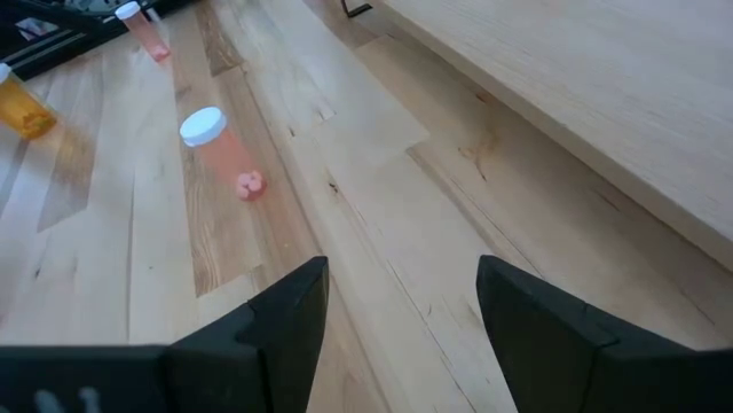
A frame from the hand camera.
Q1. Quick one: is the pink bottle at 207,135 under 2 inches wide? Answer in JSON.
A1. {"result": true}

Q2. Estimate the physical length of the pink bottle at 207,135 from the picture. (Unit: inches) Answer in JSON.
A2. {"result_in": 2.6}

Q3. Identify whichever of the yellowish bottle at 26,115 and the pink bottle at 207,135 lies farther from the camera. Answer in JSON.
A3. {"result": "yellowish bottle"}

